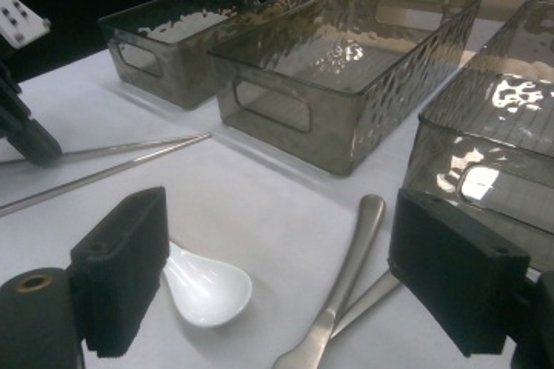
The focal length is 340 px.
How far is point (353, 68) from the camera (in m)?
0.412
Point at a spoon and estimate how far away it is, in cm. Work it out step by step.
Location: (210, 285)
Edge pixels: (190, 321), (214, 260)
Size in pixels = sqrt((214 - 190)**2 + (321 - 260)**2) = 66 px
Physical size ~ 4.2 cm
Distance from the camera = focal length * physical size / size in pixels = 340 * 4.2 / 66 = 21.6 cm
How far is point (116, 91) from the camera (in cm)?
43.0
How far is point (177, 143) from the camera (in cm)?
33.4
